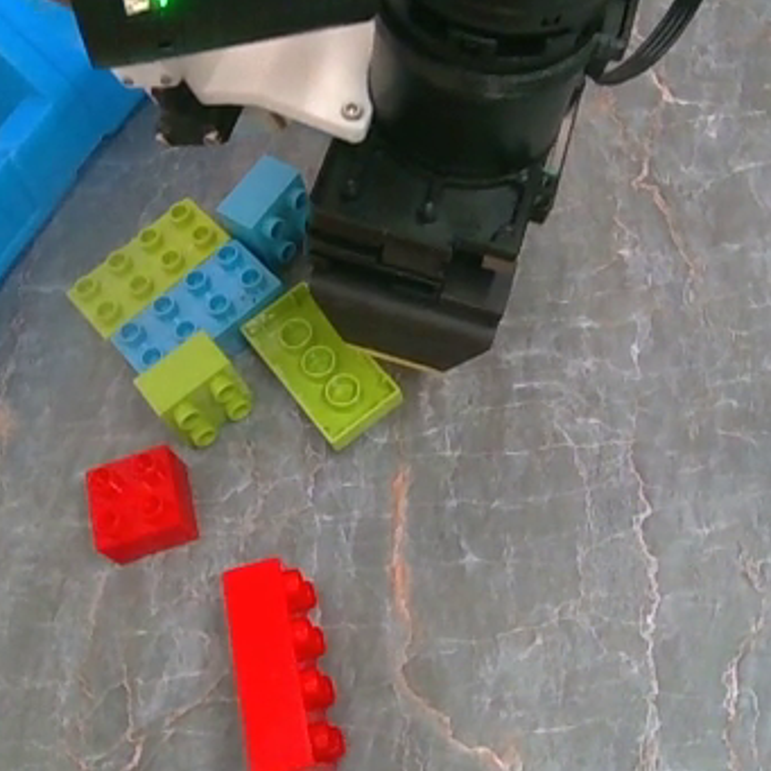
The left/right gap between the gripper fingers and the square red lego at (139, 500) measures 4 in left.
To reach the long red lego at (281, 674), the hand has to go left.
The z-distance from the camera to the long red lego at (281, 674) is 10 in.
The approach-axis offset between the TCP and the small green lego at (200, 390) is 8 in.
To be level with the square red lego at (139, 500), the gripper must still advance 7 in.
To line the gripper up with the small green lego at (200, 390), it needs to move 3 in left.
